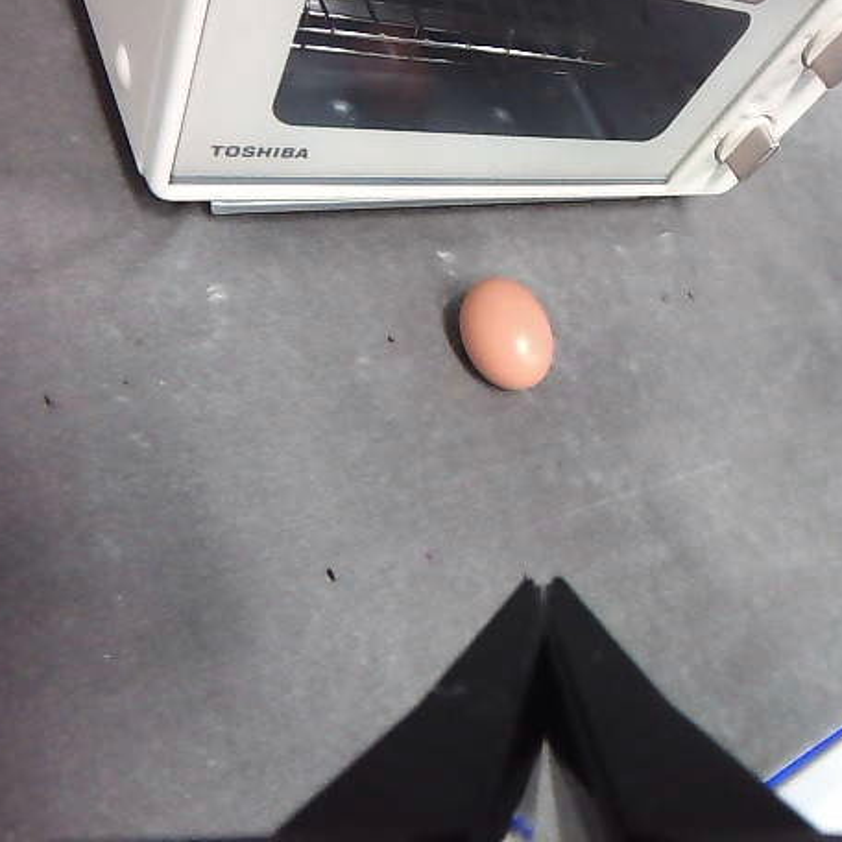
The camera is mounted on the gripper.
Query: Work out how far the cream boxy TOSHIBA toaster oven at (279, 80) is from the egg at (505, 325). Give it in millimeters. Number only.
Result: 146
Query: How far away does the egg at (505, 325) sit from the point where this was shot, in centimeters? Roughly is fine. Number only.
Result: 41
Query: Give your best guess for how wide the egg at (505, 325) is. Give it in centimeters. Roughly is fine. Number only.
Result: 5
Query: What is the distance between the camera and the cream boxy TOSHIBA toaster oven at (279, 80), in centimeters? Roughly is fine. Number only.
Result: 32
